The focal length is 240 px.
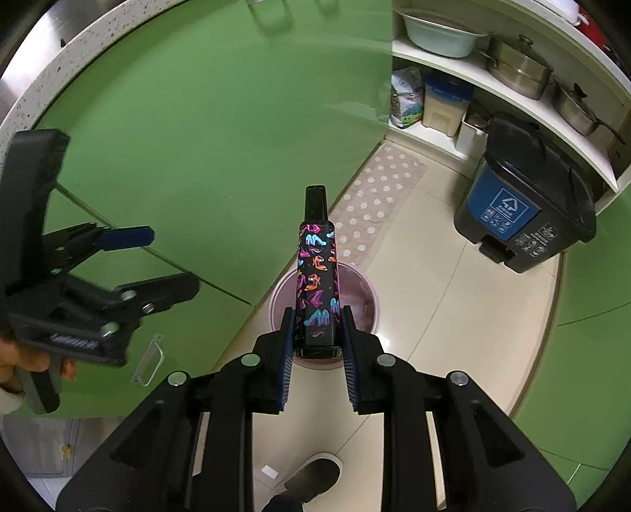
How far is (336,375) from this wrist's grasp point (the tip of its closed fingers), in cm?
60.0

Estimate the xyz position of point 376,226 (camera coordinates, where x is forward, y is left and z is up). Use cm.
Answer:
(79.5, -20.3, 9.6)

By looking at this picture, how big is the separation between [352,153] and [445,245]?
1.407 feet

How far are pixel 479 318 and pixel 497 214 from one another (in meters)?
0.330

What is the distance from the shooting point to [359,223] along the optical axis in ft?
2.650

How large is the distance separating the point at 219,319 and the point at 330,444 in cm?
49.3

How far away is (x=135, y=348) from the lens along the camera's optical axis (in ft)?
1.070

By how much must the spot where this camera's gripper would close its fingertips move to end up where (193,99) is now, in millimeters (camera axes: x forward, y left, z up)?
(91, 148, 224)

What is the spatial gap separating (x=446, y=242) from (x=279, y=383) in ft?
2.663

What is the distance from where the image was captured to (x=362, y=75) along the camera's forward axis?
0.493m

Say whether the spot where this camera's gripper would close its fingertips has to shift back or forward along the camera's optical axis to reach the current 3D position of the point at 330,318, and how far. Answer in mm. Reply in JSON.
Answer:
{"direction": "back", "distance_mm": 19}

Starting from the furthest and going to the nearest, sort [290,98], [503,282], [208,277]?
[503,282], [208,277], [290,98]

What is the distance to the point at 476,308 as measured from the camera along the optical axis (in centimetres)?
63.9

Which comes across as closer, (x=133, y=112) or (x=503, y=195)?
(x=133, y=112)

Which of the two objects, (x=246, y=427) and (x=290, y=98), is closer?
(x=246, y=427)

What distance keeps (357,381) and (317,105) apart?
504 mm

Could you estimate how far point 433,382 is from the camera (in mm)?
67

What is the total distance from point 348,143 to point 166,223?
552mm

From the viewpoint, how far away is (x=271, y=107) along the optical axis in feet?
1.115

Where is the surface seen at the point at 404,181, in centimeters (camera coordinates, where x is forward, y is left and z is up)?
(84.6, -33.8, 28.0)

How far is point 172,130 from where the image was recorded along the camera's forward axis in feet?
0.734

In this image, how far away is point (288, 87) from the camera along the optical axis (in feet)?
1.111

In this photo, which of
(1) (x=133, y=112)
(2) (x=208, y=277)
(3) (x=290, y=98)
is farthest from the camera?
(2) (x=208, y=277)

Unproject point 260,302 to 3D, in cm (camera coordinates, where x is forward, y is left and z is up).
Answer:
(74.6, 17.5, -15.0)

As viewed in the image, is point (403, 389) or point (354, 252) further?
point (354, 252)

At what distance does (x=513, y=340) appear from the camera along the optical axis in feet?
1.872

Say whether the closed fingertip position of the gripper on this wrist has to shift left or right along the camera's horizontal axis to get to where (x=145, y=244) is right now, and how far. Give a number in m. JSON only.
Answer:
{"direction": "left", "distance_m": 0.159}
